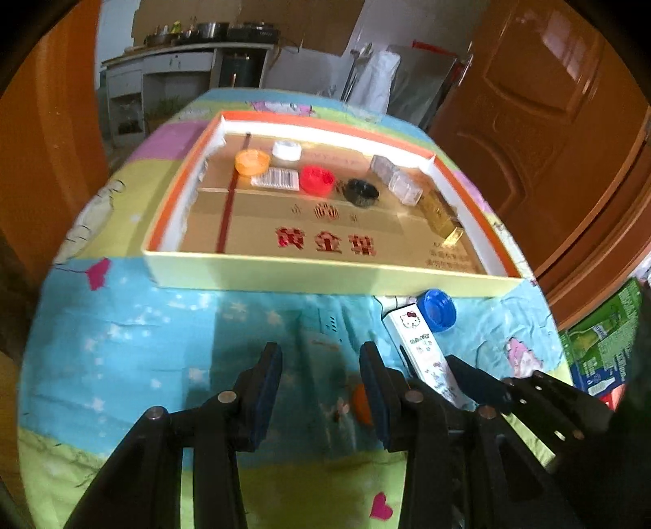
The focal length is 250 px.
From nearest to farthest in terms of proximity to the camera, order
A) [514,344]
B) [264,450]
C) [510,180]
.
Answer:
[264,450] < [514,344] < [510,180]

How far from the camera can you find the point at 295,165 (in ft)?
0.755

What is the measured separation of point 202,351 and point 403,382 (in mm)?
98

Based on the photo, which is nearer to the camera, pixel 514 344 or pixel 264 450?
pixel 264 450

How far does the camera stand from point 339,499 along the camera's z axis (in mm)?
90

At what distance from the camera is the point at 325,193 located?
0.206 m

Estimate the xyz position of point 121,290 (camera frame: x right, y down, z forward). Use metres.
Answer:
(-0.124, 0.004, 0.117)

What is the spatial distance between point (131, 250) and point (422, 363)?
20.3cm

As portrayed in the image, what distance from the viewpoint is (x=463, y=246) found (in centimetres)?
23.4

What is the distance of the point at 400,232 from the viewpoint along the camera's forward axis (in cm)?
21.2

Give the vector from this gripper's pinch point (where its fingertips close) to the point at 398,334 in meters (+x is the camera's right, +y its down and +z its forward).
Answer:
(0.046, -0.004, 0.016)

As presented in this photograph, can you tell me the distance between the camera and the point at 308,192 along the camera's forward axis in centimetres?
20.3

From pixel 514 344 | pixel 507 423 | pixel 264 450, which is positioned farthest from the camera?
pixel 514 344

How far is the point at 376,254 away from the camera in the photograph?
189 millimetres

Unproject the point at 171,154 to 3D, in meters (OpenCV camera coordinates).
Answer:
(-0.162, -0.139, 0.204)

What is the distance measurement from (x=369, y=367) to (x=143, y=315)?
0.123 m

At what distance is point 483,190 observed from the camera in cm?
64.7

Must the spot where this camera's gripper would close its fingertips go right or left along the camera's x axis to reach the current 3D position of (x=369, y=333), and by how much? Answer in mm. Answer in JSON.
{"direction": "right", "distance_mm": 29}

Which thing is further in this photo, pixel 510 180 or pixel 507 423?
pixel 510 180

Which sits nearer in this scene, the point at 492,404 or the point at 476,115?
the point at 492,404

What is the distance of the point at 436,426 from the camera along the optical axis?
0.199 feet

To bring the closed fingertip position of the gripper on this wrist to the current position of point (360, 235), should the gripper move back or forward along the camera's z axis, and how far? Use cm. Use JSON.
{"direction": "forward", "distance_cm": 6.4}

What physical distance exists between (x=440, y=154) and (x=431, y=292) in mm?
439

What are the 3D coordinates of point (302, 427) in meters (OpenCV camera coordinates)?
(-0.010, 0.071, 0.110)

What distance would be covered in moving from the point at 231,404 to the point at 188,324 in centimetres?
6.8

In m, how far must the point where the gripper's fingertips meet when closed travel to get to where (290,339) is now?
0.018

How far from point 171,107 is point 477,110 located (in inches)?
74.54
